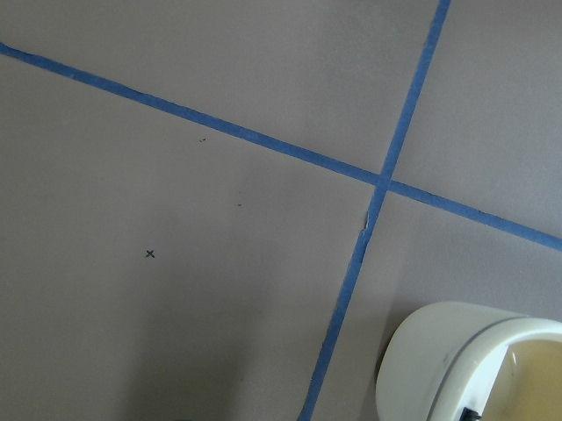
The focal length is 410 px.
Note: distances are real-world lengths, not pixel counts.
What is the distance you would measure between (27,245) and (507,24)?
462 mm

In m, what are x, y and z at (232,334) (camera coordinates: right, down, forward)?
(-0.041, 0.104, 0.336)

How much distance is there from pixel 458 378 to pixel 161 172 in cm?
26.6

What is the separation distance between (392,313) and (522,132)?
197 millimetres

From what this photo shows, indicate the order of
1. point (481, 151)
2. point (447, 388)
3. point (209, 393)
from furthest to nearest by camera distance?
point (481, 151), point (209, 393), point (447, 388)

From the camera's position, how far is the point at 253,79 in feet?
1.172

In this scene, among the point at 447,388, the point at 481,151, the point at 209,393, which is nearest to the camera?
the point at 447,388

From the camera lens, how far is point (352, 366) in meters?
0.335

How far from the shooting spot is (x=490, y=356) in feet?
0.685

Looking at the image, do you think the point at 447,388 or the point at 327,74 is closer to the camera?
the point at 447,388

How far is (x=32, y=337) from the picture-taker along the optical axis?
0.332 meters

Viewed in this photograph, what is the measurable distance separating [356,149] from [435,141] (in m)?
0.070

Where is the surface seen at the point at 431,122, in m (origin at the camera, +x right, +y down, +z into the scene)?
(0.131, -0.076, 0.355)

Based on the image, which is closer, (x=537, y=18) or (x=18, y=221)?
(x=18, y=221)

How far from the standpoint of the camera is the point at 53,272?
1.107 ft

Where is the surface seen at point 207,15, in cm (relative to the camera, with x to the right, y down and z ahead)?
(-6.7, -17.4, 36.4)

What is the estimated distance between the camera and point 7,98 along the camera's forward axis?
0.352 m

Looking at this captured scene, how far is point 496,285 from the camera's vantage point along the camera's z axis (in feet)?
1.128

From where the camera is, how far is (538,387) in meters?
0.317

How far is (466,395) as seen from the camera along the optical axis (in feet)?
0.695

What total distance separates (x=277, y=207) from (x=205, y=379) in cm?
15.3

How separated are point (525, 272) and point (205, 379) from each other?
0.931 ft

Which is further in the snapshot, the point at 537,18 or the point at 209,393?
the point at 537,18
